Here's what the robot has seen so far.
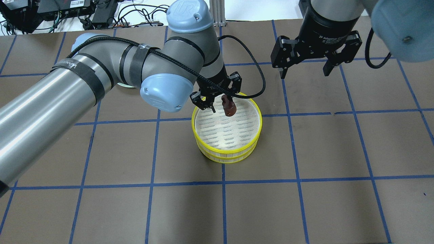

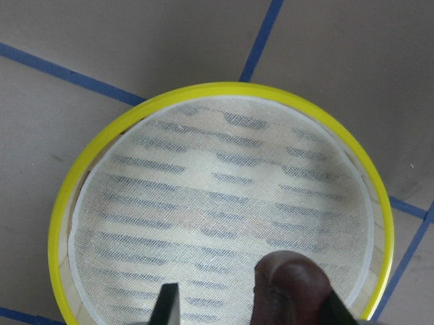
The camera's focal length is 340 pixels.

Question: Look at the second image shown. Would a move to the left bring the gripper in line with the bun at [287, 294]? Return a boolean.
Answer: False

